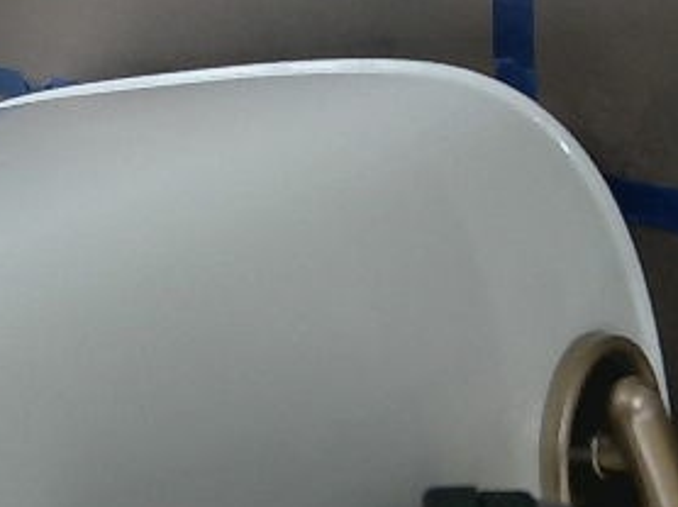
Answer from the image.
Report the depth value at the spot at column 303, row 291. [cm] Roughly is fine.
The spot at column 303, row 291 sits about 16 centimetres away.
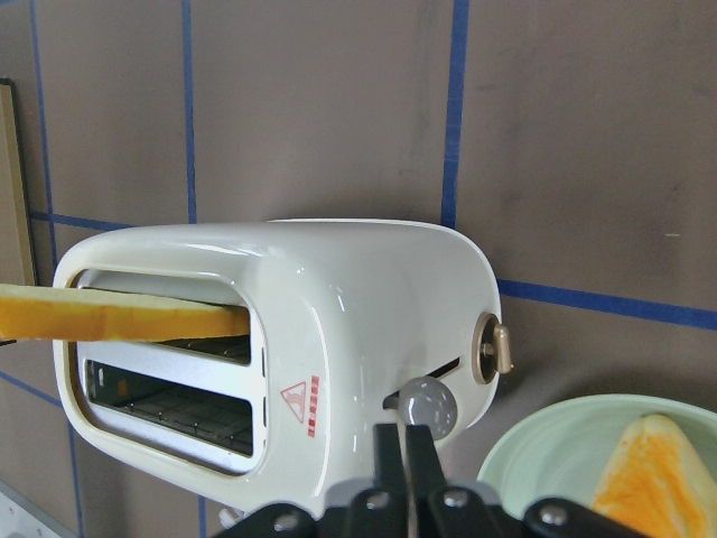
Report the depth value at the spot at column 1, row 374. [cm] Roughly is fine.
The spot at column 1, row 374 sits about 73 centimetres away.
